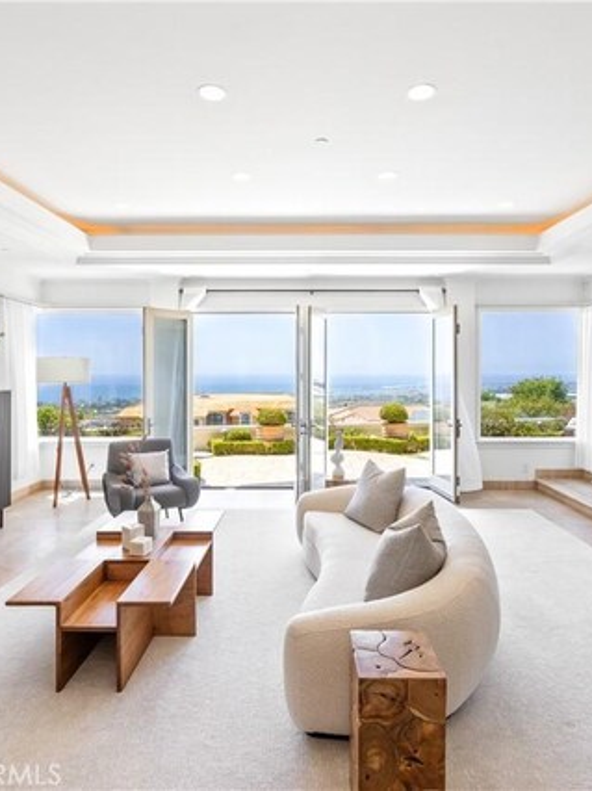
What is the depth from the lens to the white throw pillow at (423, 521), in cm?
276.8
